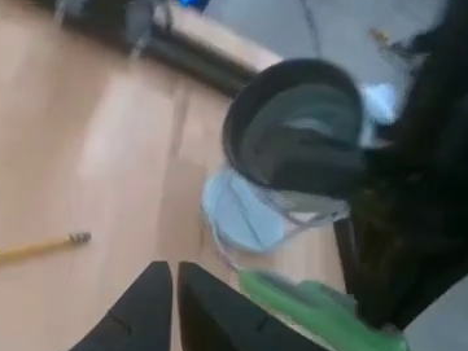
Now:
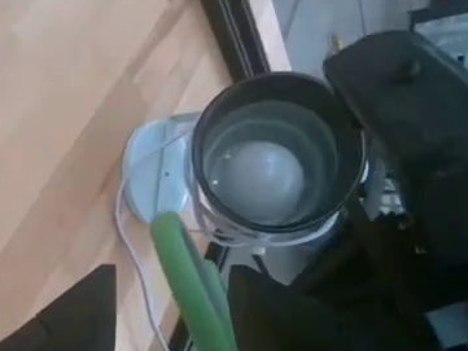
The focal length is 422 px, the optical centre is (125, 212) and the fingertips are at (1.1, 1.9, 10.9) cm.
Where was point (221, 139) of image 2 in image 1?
[254, 146]
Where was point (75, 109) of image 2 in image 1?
[146, 198]
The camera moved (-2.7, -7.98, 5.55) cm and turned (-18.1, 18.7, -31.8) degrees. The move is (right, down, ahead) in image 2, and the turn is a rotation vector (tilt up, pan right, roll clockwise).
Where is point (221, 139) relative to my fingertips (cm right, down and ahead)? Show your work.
Match in image 1: (254, 146)
Lens distortion: small
Corrected for the turn = (254, 146) rotated by (18.1, -18.7, 31.8) degrees = (175, 57)
Disparity in y = 57 - 139 = -82 px
Pixels from centre = 57 - 212 = -155 px
Depth = (focal length × move down - pixels from centre × move ahead) / disparity = (422 × (-7.98) - (-155) × 5.55) / (-82) = (-3367.56 - (-860.25)) / (-82) = -2507.31 / (-82) = 30.6 cm
Right of the camera = (x - centre x) × depth / focal length = (221 - 125) × 30.6 / 422 = 7.0 cm
Down from the camera = (y - centre y) × depth / focal length = (139 - 212) × 30.6 / 422 = -5.3 cm
Offset = (right, down, depth) - fingertips = (7.0, -5.3, 30.6) - (1.1, 1.9, 10.9) = (5.9, -7.2, 19.7) cm
Would closing now pinch that exact spot? no
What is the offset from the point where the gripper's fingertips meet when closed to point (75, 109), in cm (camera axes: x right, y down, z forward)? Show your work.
Match in image 1: (146, 198)
Lens distortion: small
Corrected for the turn = (146, 198) rotated by (18.1, -18.7, 31.8) degrees = (53, 36)
Disparity in y = 36 - 109 = -73 px
Pixels from centre = 36 - 212 = -176 px
Depth = (focal length × move down - pixels from centre × move ahead) / disparity = (422 × (-7.98) - (-176) × 5.55) / (-73) = (-3367.56 - (-976.8)) / (-73) = -2390.76 / (-73) = 32.8 cm
Right of the camera = (x - centre x) × depth / focal length = (75 - 125) × 32.8 / 422 = -3.9 cm
Down from the camera = (y - centre y) × depth / focal length = (109 - 212) × 32.8 / 422 = -8.0 cm
Offset = (right, down, depth) - fingertips = (-3.9, -8.0, 32.8) - (1.1, 1.9, 10.9) = (-5.0, -9.9, 21.9) cm
Would closing now pinch that exact spot? no
